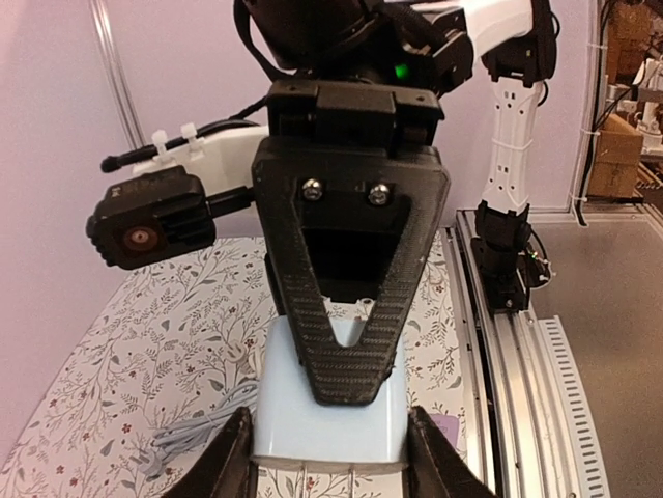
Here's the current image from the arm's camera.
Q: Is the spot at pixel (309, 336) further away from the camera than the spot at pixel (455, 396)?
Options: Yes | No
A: No
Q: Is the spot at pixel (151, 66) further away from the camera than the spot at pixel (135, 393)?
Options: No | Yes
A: Yes
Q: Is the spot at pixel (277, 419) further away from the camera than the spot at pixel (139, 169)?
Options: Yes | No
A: No
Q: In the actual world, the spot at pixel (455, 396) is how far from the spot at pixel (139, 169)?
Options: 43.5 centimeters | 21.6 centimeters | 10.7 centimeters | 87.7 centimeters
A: 43.5 centimeters
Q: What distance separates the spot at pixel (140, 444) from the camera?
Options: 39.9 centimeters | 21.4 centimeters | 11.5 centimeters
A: 39.9 centimeters
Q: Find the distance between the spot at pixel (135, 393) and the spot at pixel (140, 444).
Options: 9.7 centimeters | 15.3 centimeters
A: 9.7 centimeters
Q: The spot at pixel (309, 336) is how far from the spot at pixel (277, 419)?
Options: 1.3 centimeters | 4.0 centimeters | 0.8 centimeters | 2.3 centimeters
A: 2.3 centimeters
